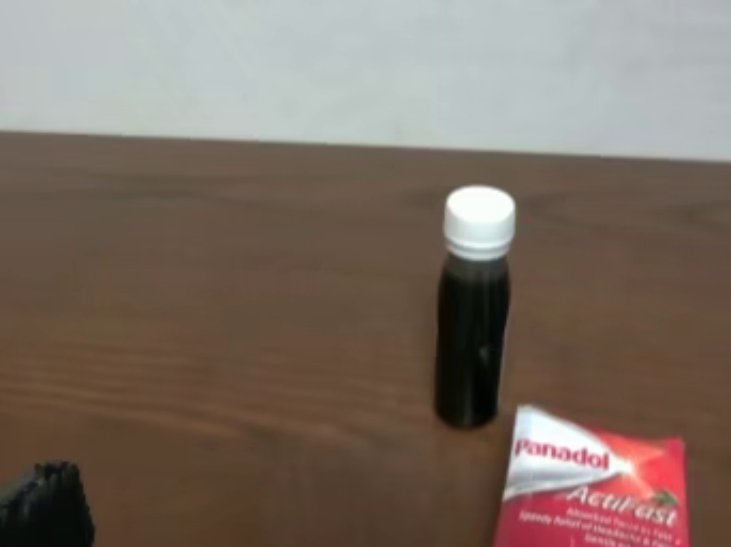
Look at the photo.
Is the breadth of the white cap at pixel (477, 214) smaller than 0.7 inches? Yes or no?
No
